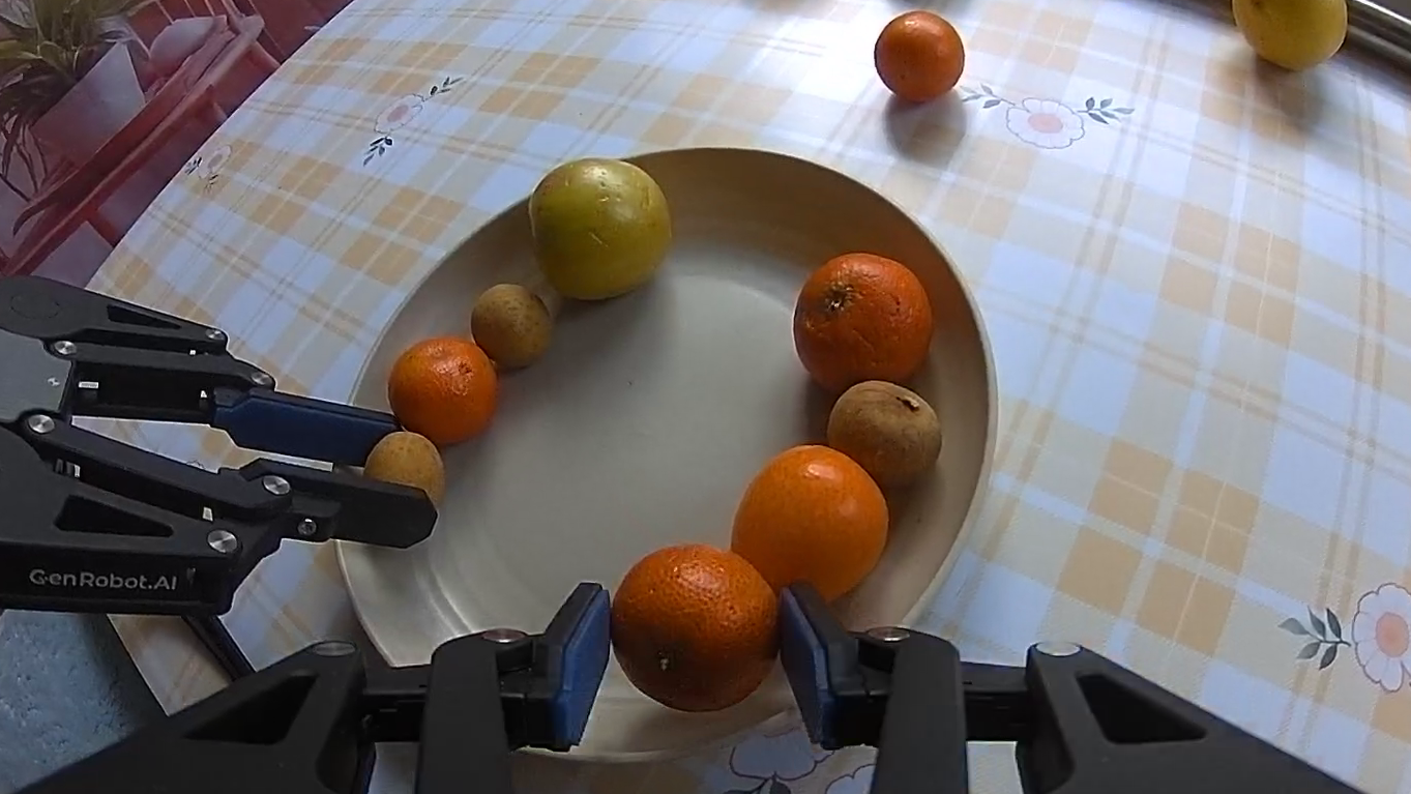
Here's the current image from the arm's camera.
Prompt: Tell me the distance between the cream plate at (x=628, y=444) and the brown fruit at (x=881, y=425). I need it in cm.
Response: 8.0 centimetres

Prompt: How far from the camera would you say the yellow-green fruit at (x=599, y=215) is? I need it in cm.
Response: 23.1 centimetres

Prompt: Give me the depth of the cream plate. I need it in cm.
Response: 23.1 centimetres

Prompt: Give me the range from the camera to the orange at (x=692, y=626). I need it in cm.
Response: 12.9 centimetres

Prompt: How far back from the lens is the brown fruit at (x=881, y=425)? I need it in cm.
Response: 18.5 centimetres

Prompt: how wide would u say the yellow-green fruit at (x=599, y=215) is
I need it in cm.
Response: 4.3 centimetres

